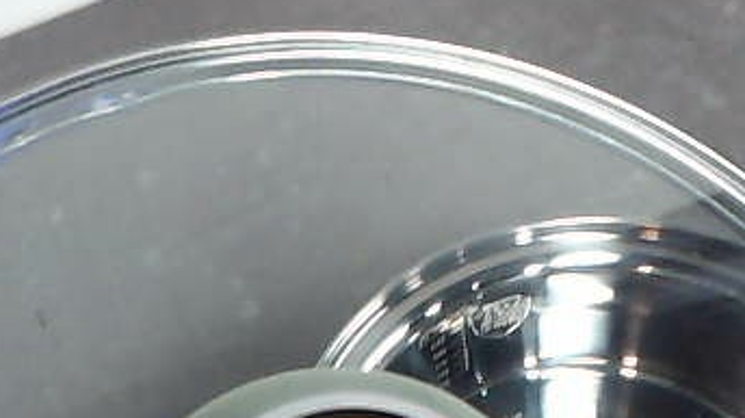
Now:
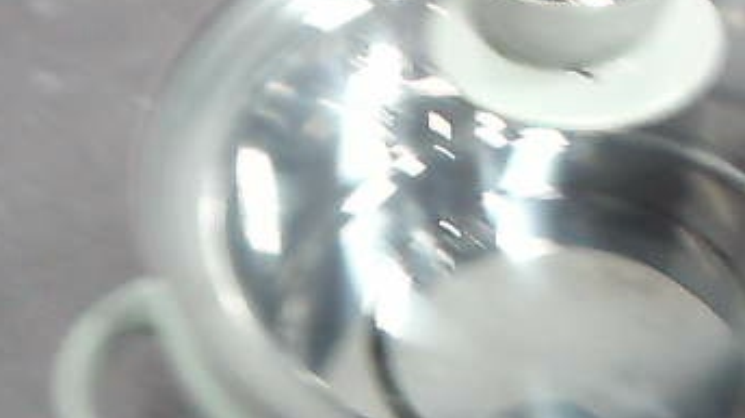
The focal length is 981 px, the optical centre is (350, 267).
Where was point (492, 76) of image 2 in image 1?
out of view
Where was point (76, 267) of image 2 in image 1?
out of view
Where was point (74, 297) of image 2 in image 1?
out of view
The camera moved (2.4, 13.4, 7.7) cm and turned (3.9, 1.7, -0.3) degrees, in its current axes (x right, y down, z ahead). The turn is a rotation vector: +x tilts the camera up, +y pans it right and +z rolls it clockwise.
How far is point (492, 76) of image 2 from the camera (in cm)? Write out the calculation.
In image 1: out of view, so can't triangulate
Depth by eye ≈ 24.6 cm
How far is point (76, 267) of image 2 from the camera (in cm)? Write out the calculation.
In image 1: out of view, so can't triangulate
Depth by eye ≈ 45.6 cm
